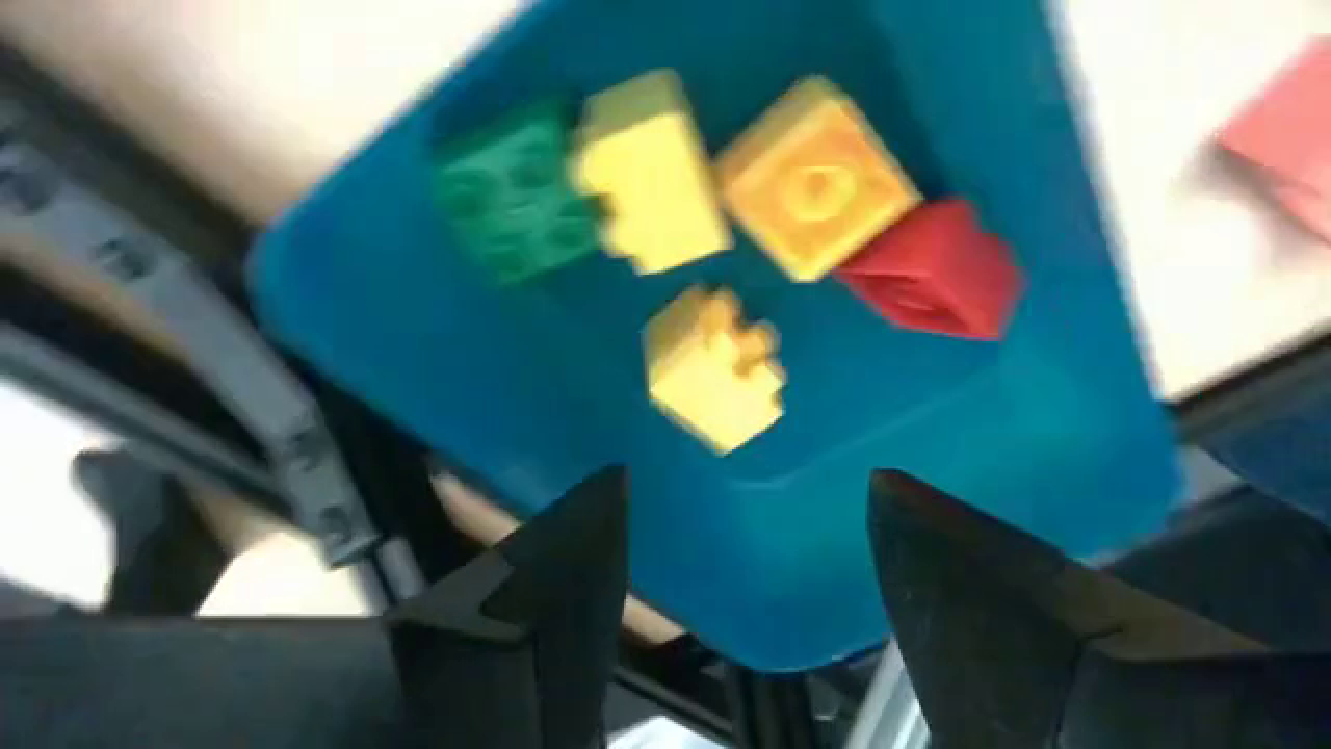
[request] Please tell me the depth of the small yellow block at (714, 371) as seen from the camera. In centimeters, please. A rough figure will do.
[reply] 17 cm
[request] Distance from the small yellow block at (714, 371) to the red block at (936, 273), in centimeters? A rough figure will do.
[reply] 6 cm
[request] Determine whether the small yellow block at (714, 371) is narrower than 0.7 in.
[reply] no
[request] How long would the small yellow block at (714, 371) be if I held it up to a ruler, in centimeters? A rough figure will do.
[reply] 4 cm
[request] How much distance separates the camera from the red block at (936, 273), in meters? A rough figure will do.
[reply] 0.15 m
